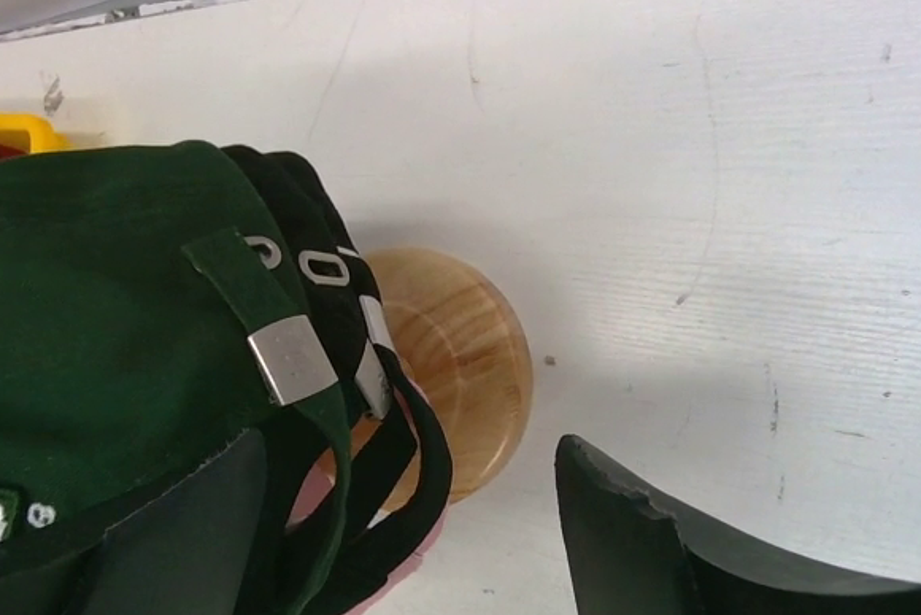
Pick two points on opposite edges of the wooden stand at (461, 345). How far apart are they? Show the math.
True size ≈ 12.6 cm
Edge pixels: (427, 250), (504, 462)
Apparent size = sqrt((504 - 427)^2 + (462 - 250)^2) = 226 px
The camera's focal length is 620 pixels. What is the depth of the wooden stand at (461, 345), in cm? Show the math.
Distance from the camera = focal length * true size / apparent size = 620 * 12.6 / 226 = 34.6 cm
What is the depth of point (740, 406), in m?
0.30
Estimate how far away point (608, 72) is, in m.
0.32
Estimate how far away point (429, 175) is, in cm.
36.5
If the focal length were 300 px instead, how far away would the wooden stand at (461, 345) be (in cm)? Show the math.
Distance from the camera = focal length * true size / apparent size = 300 * 12.6 / 226 = 16.7 cm
